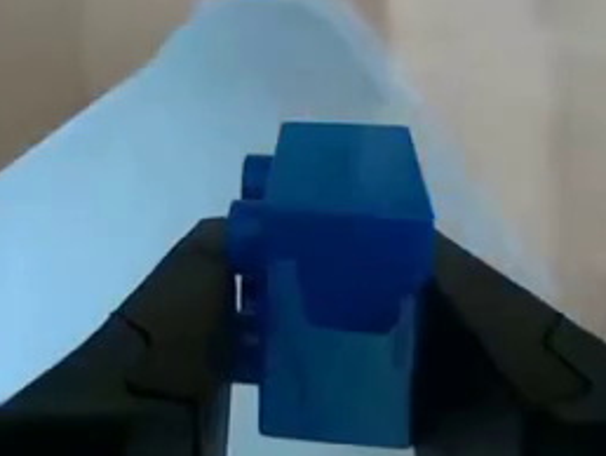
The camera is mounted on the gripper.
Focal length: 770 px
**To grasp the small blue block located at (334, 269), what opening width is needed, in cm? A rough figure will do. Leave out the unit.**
2

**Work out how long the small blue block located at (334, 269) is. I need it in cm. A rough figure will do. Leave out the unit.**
4

